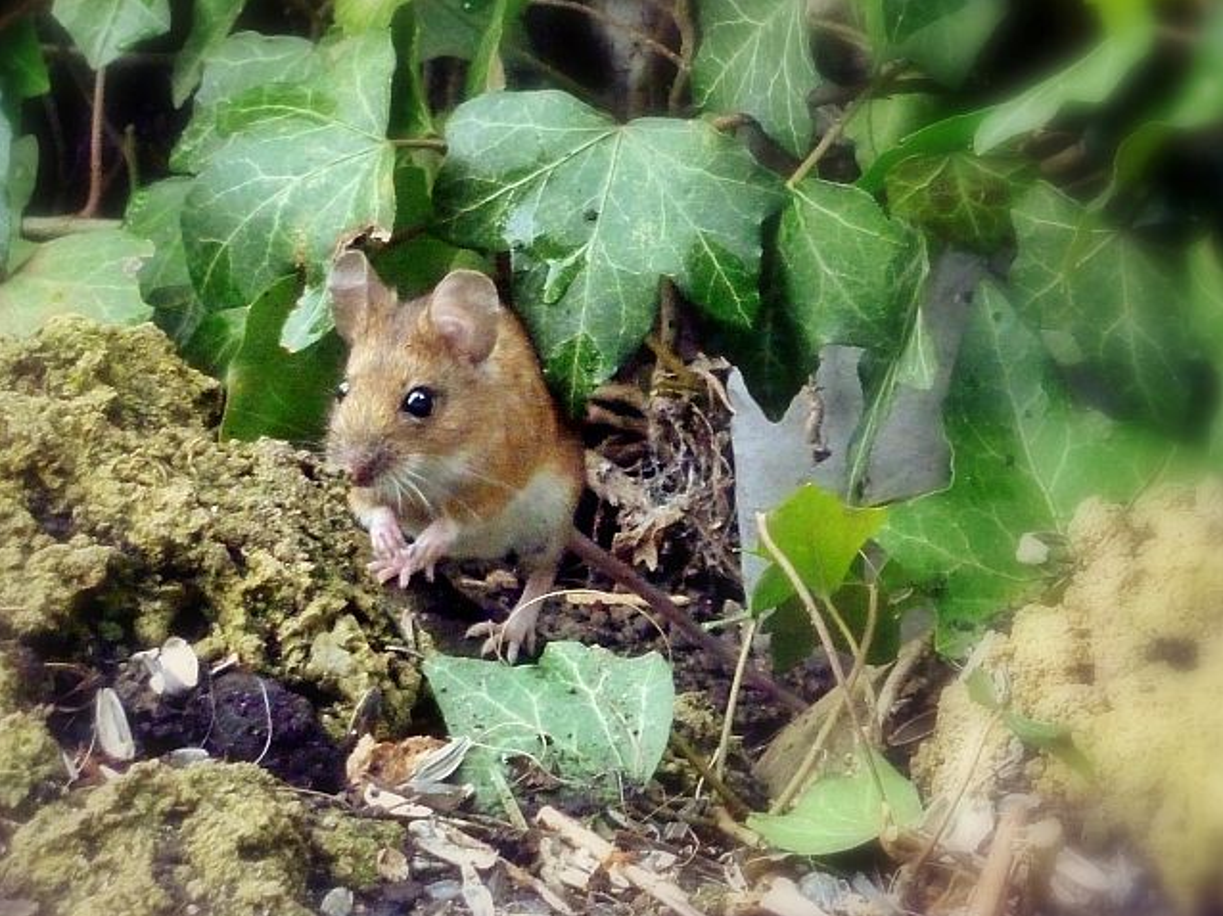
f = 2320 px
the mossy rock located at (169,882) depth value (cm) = 33.4
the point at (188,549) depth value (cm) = 35.6
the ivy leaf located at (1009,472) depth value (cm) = 35.7
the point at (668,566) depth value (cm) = 37.7
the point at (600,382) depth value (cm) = 36.3
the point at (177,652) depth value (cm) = 35.2
